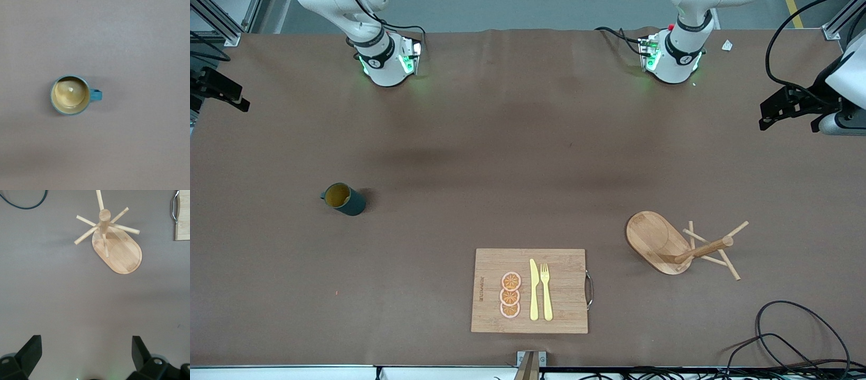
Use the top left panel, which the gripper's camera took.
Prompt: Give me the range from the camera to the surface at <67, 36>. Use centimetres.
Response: Close to 62.5 centimetres.

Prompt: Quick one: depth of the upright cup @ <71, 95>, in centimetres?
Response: It's roughly 63.7 centimetres from the lens.

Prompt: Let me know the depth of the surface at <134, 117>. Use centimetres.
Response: The depth is 65.4 centimetres.

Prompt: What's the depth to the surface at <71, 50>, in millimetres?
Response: About 629 millimetres from the camera.

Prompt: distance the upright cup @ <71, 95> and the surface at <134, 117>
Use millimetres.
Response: 159 millimetres or so.

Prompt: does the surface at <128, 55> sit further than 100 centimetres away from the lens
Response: no

